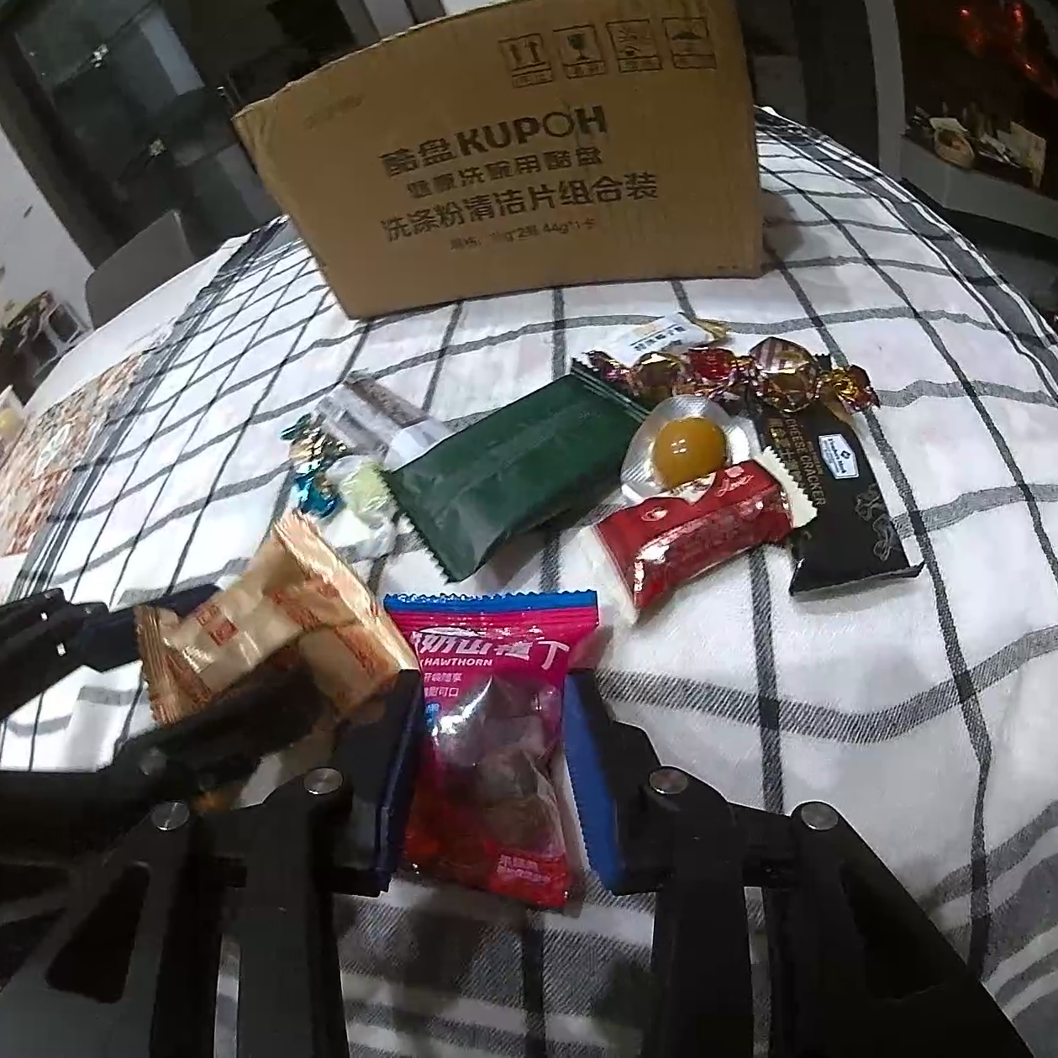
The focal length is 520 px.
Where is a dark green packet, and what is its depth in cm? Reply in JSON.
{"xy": [549, 453], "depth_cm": 15.9}
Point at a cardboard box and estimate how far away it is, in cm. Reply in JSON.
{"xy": [553, 138], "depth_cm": 16.5}
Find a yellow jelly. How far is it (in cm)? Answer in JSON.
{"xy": [688, 449], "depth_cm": 14.5}
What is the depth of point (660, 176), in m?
0.170
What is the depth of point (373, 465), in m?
0.192
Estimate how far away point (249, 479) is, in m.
0.230
